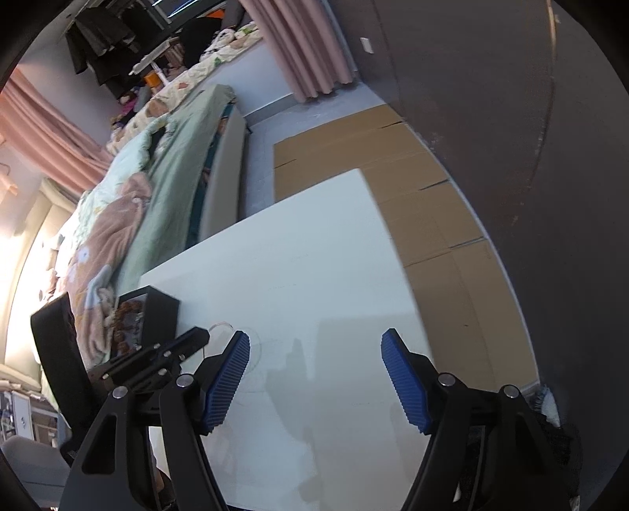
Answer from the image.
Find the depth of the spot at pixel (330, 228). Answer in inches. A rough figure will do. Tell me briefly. The distance from the camera to the spot at pixel (330, 228) is 10 in.
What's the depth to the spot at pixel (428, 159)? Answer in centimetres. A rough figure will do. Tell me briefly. In this image, the depth of the spot at pixel (428, 159) is roughly 78 cm.
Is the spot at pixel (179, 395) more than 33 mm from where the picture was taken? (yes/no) Yes.
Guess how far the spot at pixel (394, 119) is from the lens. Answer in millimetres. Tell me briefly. The spot at pixel (394, 119) is at a depth of 959 mm.
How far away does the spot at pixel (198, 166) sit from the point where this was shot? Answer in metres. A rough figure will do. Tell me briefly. The depth of the spot at pixel (198, 166) is 0.72 m.
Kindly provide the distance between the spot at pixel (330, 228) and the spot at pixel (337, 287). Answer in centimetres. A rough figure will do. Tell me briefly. Between the spot at pixel (330, 228) and the spot at pixel (337, 287), the distance is 7 cm.
